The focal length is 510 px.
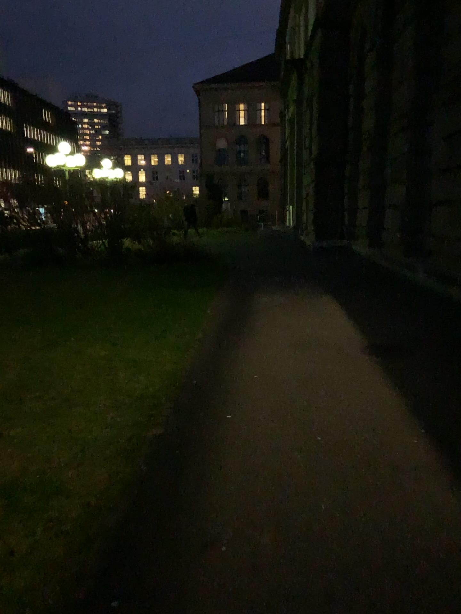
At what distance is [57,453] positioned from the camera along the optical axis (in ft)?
9.98

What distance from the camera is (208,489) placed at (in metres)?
2.67

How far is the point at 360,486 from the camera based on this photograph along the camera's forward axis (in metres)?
2.64

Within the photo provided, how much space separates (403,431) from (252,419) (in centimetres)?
98

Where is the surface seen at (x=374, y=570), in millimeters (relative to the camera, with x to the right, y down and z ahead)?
(587, 1095, 2059)

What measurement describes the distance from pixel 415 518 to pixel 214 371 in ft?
7.64

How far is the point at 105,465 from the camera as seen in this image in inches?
115

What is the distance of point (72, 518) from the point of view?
2439 mm

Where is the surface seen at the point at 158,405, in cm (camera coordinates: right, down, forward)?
(-53, 78, 377)

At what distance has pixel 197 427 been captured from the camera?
341 centimetres

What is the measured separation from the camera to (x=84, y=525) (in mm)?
2391

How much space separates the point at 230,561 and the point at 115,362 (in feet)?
9.09

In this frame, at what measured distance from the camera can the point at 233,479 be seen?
2754 mm

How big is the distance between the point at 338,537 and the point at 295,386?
1831 millimetres

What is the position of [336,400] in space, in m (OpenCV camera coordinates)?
(0.79, 0.74, 3.75)

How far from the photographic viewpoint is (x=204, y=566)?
2.12 metres
